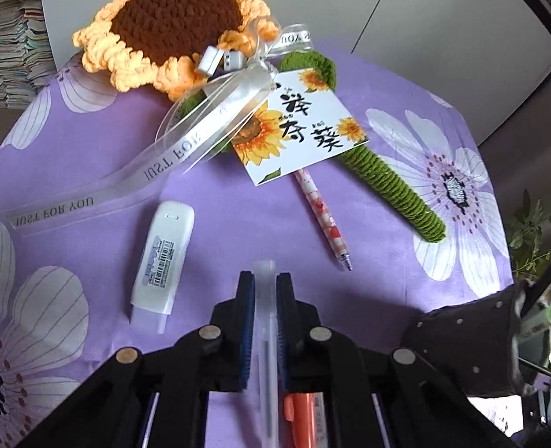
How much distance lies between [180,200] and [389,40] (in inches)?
22.88

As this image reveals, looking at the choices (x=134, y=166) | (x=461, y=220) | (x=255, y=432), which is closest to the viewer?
(x=255, y=432)

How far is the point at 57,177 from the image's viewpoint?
0.153 metres

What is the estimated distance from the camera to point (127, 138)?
0.183 metres

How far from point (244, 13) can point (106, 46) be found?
14.7 cm

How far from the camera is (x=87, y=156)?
16.8 centimetres

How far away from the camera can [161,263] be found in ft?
0.458

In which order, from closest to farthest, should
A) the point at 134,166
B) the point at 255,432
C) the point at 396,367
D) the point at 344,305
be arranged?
the point at 396,367 → the point at 255,432 → the point at 134,166 → the point at 344,305

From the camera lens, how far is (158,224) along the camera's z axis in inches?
5.75

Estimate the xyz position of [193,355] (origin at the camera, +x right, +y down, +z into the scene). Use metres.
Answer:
(-0.024, 0.039, 0.070)

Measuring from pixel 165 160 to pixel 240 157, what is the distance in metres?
0.048

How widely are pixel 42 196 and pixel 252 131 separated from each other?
0.165 metres

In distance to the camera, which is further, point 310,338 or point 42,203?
point 42,203

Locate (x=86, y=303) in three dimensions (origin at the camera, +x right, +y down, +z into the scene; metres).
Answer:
(-0.113, 0.049, 0.129)

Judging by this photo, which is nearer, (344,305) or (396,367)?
(396,367)

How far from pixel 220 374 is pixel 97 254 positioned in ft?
0.403

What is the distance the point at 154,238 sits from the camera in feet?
0.469

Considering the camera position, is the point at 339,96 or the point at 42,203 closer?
the point at 42,203

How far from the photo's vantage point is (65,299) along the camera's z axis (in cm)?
12.5

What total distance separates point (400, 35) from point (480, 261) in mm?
505

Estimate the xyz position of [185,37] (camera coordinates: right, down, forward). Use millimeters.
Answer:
(-74, -154, 177)

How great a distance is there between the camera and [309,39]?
21.8 cm

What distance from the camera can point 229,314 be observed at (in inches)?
3.77
